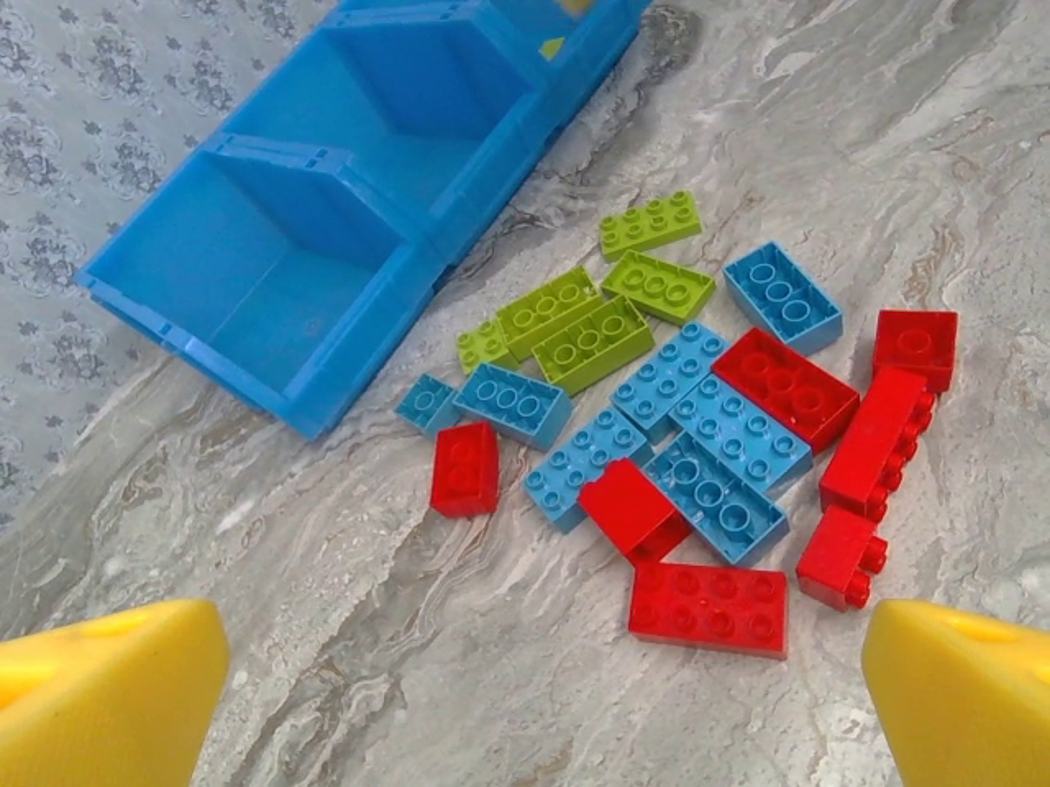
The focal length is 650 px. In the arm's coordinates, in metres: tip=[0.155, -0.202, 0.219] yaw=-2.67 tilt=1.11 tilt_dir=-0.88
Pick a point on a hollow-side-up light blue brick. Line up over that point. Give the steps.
Hollow-side-up light blue brick: at (527, 409)
Spot straight below the gripper: (757, 766)
Offset right in the image ≈ -0.091 m
Offset up in the image ≈ 0.180 m
Image right, in the arm's axes = (cos(yaw), sin(yaw)) = (cos(-2.67), sin(-2.67)) = (-0.891, -0.454)
Image up, in the arm's axes = (-sin(yaw), cos(yaw)) = (0.454, -0.891)
Move = offset right * image right + offset up * image up = -0.091 * (-0.891, -0.454) + 0.180 * (0.454, -0.891) = (0.163, -0.119) m
Target = tip + move = (0.155, -0.202) + (0.163, -0.119) = (0.318, -0.321) m
Length of the move = sqrt(0.163^2 + (-0.119)^2) = 0.202 m
Lined up already (within 0.02 m)? 0.202 >= 0.02, so no
